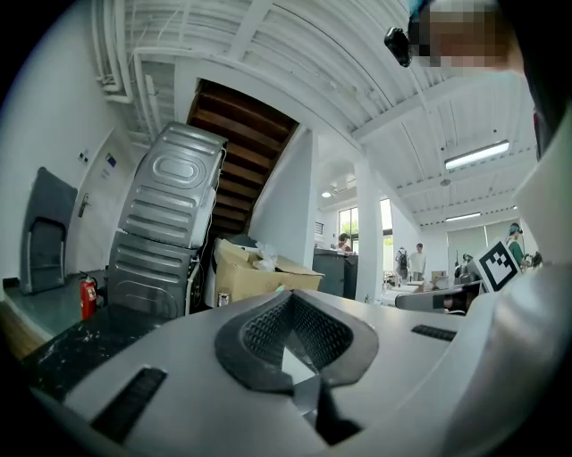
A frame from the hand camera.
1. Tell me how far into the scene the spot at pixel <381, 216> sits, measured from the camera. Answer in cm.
It's 156.0 cm away.
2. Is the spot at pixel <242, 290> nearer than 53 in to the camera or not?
Yes
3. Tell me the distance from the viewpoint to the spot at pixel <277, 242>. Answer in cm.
Estimated at 150.5 cm.
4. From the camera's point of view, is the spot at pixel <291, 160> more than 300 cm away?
No
